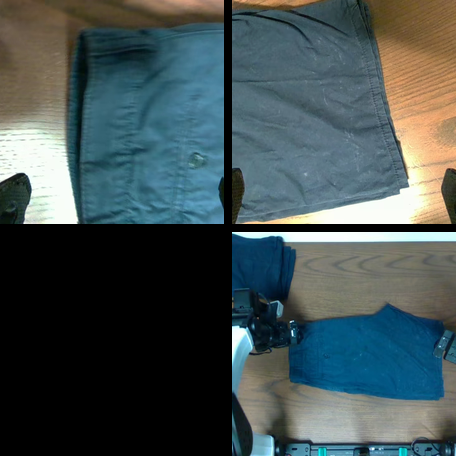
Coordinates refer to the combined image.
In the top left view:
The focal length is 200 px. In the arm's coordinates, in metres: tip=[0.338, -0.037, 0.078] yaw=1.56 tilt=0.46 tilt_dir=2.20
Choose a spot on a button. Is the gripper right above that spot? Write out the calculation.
Button: at (195, 160)
Going straight down, the gripper lands at: (89, 137)
Gap right in the picture ≈ 0.117 m
Gap up in the picture ≈ -0.041 m
Picture right, in the arm's axes = (cos(yaw), sin(yaw)) = (cos(1.56), sin(1.56)) = (0.011, 1.000)
Picture up, in the arm's axes = (-sin(yaw), cos(yaw)) = (-1.000, 0.011)
Move = gap right × picture right + gap up × picture up = 0.117 × (0.011, 1.000) + (-0.041) × (-1.000, 0.011) = (0.042, 0.117) m
Target = tip + move = (0.338, -0.037) + (0.042, 0.117) = (0.380, 0.080) m
Length of the move = √(0.042² + 0.117²) = 0.124 m
Lined up (within 0.02 m)? 0.124 ≥ 0.02, so no
